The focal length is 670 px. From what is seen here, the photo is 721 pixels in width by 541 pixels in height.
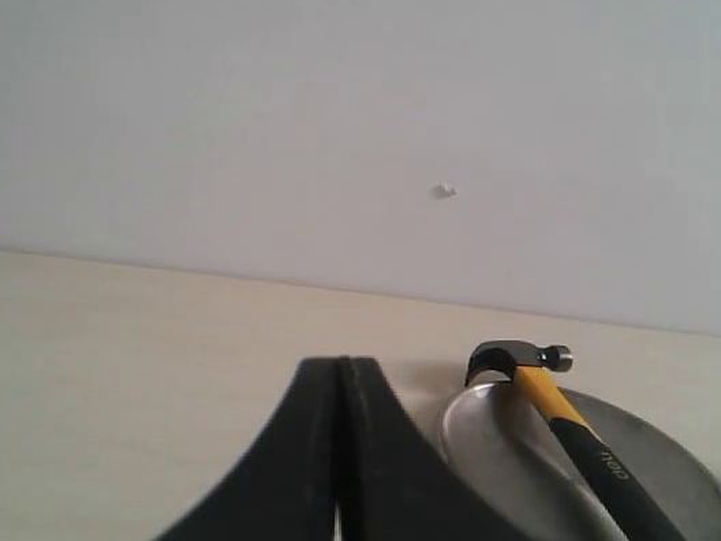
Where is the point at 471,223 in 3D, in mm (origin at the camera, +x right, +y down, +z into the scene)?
(114, -49, 691)

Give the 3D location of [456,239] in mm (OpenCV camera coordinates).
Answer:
(100, -32, 698)

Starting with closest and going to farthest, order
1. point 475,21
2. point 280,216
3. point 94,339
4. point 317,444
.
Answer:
point 317,444 → point 94,339 → point 475,21 → point 280,216

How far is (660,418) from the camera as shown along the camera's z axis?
591 millimetres

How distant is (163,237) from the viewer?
679 mm

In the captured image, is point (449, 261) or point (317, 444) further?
point (449, 261)

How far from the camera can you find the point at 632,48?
2.032 ft

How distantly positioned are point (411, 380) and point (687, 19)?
0.408 meters

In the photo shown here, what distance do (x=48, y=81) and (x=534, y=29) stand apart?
446 mm

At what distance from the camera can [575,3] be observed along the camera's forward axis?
598 mm

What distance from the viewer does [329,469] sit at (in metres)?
0.085

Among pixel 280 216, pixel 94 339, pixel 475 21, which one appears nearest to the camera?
pixel 94 339

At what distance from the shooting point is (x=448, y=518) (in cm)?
7.2

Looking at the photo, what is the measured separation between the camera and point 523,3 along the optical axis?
1.952 feet

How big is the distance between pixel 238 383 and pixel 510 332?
29.7cm

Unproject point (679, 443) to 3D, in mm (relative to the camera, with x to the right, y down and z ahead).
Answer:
(255, 137, 564)

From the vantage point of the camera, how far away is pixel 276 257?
696 millimetres

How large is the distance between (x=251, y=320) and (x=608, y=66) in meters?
0.406

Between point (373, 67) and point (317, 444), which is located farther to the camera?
point (373, 67)

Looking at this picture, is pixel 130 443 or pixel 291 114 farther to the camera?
pixel 291 114

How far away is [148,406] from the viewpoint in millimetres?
486

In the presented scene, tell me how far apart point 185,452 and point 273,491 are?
398 mm

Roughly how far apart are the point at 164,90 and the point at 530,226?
1.266 feet
